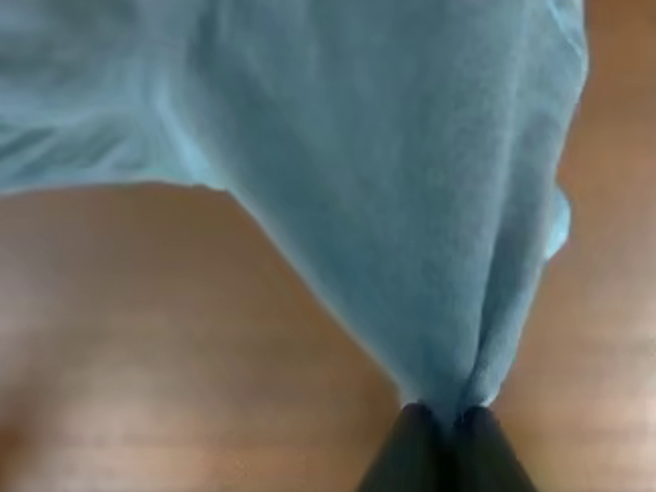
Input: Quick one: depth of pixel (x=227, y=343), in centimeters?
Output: 42.5
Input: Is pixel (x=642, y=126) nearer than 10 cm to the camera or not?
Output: No.
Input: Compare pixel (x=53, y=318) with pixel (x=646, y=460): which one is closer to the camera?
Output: pixel (x=646, y=460)
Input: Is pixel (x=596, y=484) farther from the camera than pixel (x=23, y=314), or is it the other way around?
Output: pixel (x=23, y=314)
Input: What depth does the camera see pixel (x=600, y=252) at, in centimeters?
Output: 34.8
